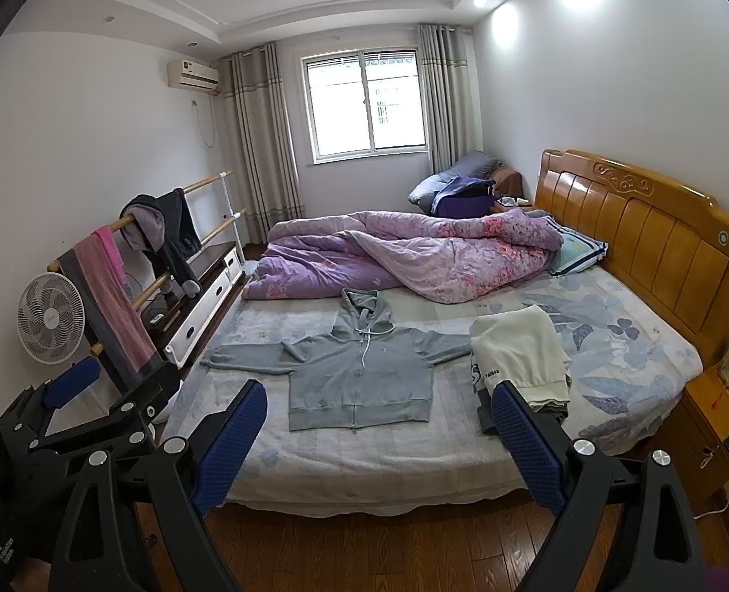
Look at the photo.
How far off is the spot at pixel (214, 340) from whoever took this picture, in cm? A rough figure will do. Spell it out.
one hundred twenty-one centimetres
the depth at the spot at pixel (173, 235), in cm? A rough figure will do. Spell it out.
one hundred seventy-seven centimetres
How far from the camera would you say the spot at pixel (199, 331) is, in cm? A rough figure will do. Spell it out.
one hundred ninety-six centimetres
